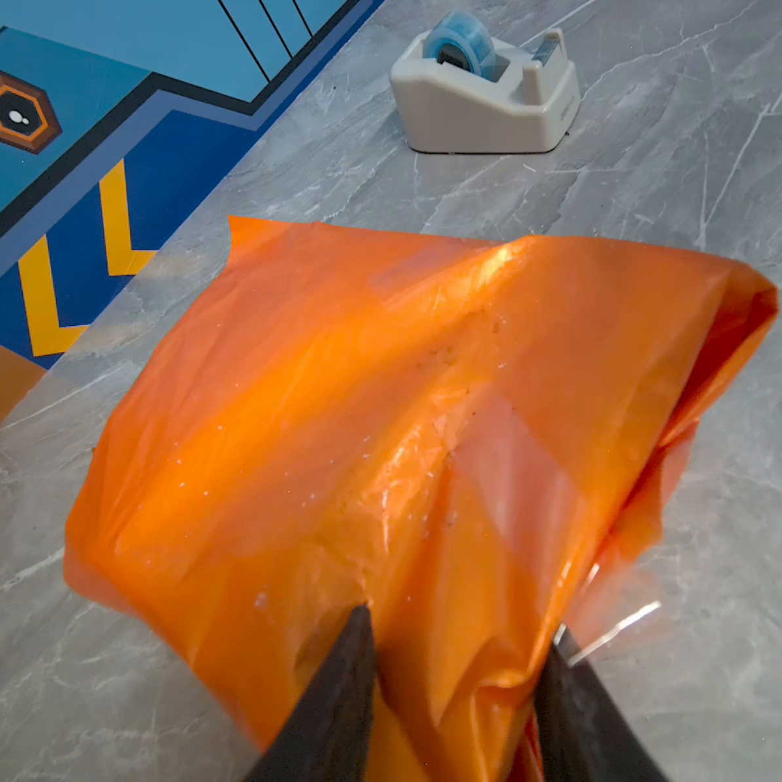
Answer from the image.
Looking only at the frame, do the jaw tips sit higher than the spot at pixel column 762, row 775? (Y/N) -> Y
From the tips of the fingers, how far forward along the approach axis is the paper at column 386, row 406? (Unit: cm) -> 4.2 cm
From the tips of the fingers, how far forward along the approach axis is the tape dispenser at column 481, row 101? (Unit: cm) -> 25.1 cm
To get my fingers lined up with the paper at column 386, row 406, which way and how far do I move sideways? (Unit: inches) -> left 0.7 in
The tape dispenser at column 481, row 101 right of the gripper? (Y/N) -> Y
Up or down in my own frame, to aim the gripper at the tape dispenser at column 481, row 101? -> up
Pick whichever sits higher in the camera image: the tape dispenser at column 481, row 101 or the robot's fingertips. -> the tape dispenser at column 481, row 101
